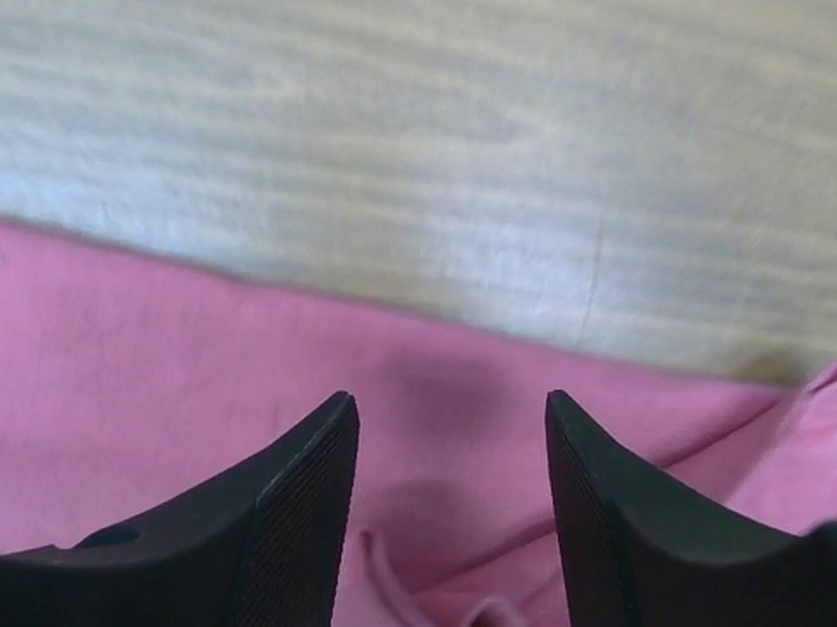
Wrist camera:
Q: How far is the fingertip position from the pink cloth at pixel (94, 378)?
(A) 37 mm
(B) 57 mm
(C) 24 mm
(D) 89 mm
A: D
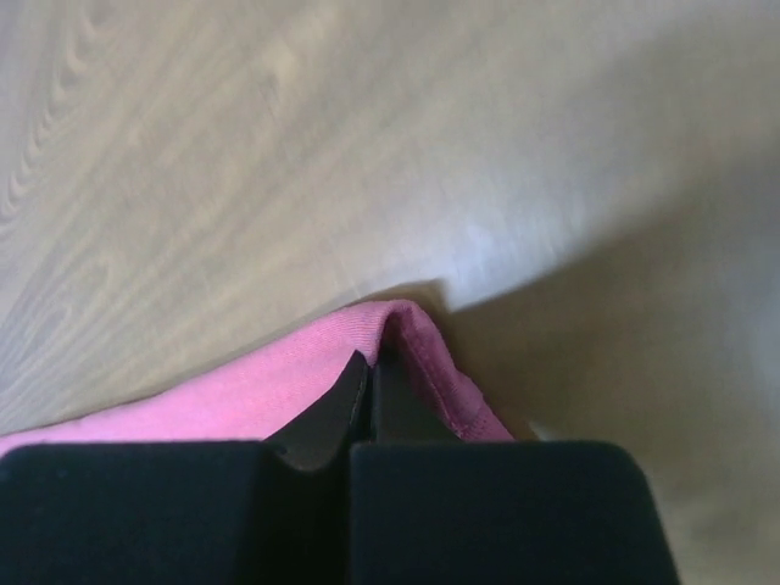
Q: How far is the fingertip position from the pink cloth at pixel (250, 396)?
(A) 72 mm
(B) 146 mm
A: A
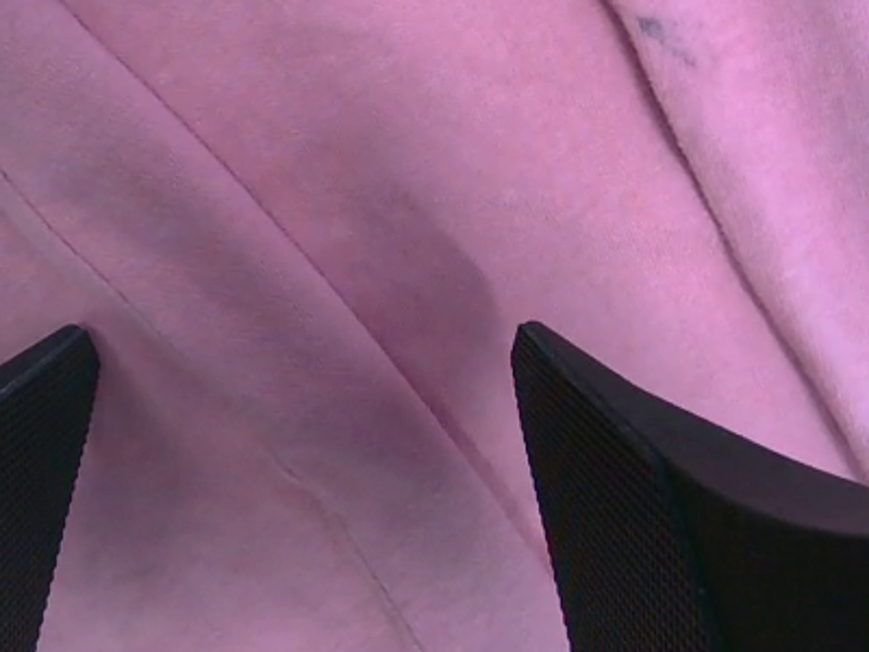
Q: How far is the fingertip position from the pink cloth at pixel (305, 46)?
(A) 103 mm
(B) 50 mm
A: B
